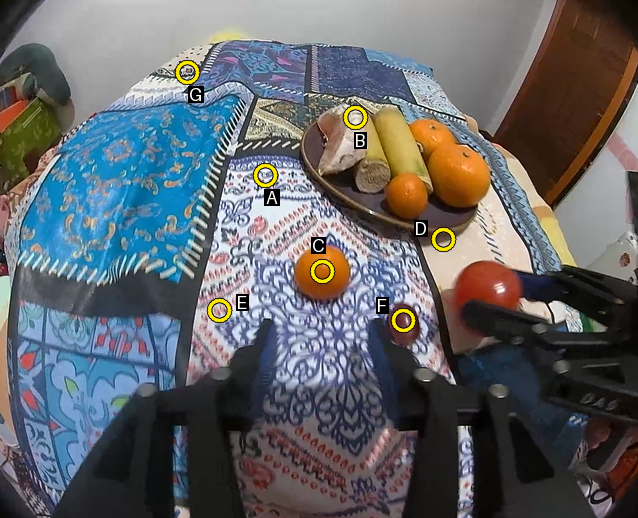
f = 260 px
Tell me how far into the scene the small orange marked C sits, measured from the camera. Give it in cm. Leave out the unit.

14.7

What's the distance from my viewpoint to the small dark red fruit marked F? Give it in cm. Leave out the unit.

15.1

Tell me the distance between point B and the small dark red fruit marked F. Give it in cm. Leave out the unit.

16.7

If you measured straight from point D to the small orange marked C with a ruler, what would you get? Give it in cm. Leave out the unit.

13.0

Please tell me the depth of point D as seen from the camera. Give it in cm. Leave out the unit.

21.2

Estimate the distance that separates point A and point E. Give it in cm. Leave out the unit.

12.3

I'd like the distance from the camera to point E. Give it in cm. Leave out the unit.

14.8

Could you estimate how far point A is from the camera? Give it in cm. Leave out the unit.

21.2

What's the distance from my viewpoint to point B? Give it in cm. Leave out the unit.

19.6

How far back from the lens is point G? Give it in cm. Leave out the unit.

31.1

